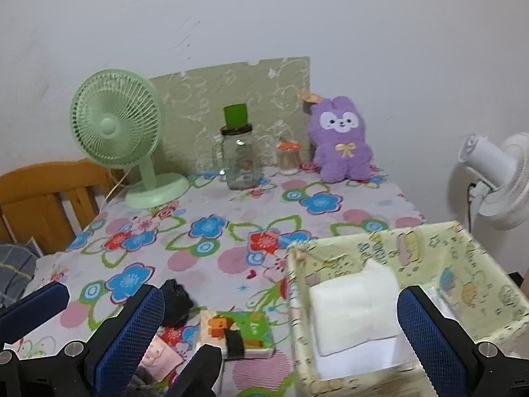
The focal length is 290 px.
(1) If the jar @ (x=238, y=162) is handed over to where the purple bunny @ (x=340, y=141) sits, which way does it travel in the image, left or right?
Solution: right
(2) If the purple bunny @ (x=340, y=141) were pushed directly away from the green fan @ (x=119, y=134), would it move to the left or right in the image?
Solution: right
(3) If you stood beside the camera facing the same way as the lens, which side is the yellow box @ (x=486, y=307) on, left or right?
Solution: right
(4) Viewing this photo upside down, on which side of the green fan @ (x=119, y=134) does the jar @ (x=238, y=162) appear: left or right?
Solution: left
